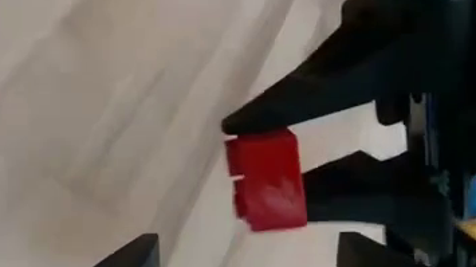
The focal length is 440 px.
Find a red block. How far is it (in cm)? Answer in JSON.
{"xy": [267, 183], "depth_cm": 14.5}
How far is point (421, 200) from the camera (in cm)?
16.5
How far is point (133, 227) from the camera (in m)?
0.262
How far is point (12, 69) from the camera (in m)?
0.235
